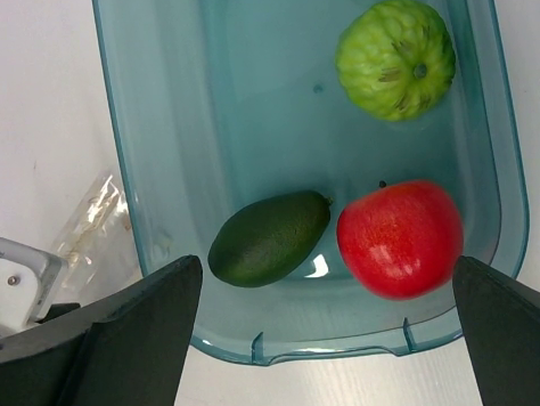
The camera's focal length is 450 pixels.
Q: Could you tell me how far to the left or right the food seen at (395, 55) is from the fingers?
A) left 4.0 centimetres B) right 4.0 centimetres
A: B
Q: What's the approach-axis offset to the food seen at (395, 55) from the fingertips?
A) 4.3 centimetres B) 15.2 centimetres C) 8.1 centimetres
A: B
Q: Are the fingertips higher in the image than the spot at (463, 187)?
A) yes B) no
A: B
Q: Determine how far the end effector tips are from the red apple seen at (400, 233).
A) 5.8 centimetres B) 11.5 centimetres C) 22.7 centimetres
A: B
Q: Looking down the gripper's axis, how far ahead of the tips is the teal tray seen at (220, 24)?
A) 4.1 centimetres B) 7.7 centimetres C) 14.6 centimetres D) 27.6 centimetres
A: D
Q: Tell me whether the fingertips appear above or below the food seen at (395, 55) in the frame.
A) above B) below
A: B
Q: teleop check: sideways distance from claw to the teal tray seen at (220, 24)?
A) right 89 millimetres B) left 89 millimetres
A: B
